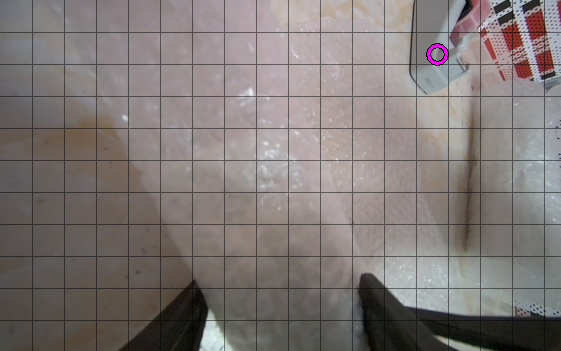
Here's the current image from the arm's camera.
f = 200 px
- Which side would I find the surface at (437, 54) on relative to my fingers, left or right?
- right
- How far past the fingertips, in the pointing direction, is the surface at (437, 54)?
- 7.4in
